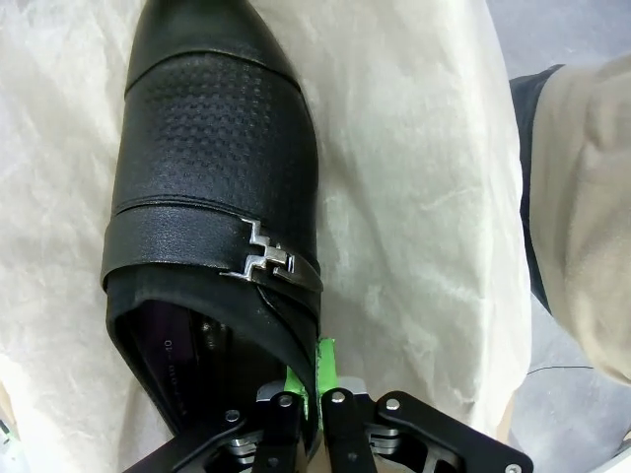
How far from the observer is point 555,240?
0.286 m

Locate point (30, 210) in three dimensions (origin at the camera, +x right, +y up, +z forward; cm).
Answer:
(-14.6, 1.8, 14.2)

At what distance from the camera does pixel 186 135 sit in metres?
0.110

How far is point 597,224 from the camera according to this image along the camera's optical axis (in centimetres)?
22.3

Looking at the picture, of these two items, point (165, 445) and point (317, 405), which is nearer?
point (165, 445)

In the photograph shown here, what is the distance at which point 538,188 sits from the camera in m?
0.312

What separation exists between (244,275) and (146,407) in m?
0.152

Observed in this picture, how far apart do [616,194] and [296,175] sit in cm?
24.8

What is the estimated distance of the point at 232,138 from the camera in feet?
0.371

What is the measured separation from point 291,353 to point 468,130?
8.4cm

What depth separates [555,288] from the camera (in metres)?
0.299

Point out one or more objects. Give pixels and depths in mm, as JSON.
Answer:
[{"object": "shoe", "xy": [211, 167], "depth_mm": 108}]

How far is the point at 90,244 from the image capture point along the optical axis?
164 mm

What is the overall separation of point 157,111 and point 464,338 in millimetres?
134

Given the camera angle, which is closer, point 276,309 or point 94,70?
point 276,309

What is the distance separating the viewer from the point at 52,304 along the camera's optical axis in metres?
0.150

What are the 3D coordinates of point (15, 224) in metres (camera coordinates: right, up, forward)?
(-0.152, 0.011, 0.137)

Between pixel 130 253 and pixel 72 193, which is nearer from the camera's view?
pixel 130 253
